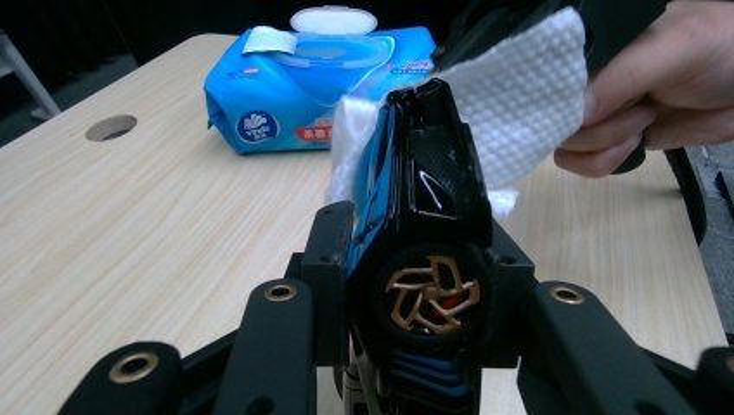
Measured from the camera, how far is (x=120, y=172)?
331mm

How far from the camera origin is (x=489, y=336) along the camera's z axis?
0.260ft

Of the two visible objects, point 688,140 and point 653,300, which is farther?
point 653,300

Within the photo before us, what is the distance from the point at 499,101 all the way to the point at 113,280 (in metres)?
0.260

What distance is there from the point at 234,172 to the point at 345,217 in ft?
0.836

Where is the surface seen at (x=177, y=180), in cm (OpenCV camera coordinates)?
(-16.1, -2.3, 31.8)

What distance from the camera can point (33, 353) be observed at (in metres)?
0.215

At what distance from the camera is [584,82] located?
0.122 meters

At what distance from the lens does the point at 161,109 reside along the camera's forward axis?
0.406 meters

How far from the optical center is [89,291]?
0.243 meters

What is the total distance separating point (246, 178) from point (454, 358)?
271 mm

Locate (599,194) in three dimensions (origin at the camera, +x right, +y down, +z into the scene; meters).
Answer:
(0.174, -0.010, 0.280)

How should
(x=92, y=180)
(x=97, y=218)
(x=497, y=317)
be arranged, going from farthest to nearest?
(x=92, y=180)
(x=97, y=218)
(x=497, y=317)

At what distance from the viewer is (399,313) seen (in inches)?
3.01

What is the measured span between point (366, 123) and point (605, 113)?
98 millimetres

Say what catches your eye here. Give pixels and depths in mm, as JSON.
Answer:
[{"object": "black-and-blue toy car", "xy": [423, 215], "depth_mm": 72}]

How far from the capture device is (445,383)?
0.076 m

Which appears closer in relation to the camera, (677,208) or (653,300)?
(653,300)
